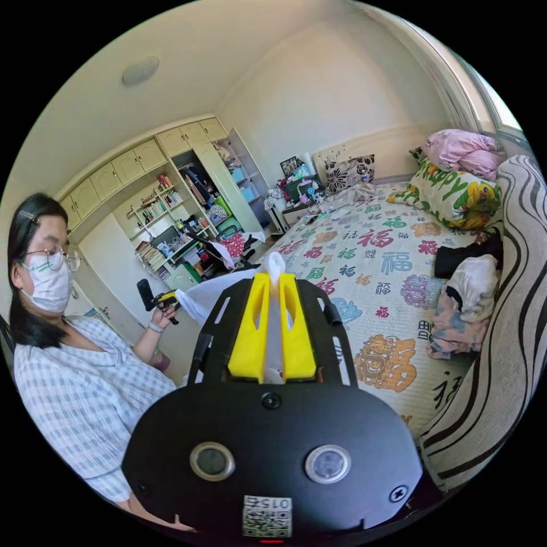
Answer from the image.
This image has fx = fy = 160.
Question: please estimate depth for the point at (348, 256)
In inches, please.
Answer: Roughly 28.1 inches from the viewpoint.

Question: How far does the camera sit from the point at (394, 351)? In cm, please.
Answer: About 32.0 centimetres.

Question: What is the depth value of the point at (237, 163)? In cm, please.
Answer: Estimated at 243.0 centimetres.

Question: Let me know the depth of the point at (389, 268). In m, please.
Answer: Estimated at 0.526 metres.

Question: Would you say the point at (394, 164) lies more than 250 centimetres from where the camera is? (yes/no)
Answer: no

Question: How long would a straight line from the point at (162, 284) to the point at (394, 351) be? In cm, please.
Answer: About 299.6 centimetres apart.

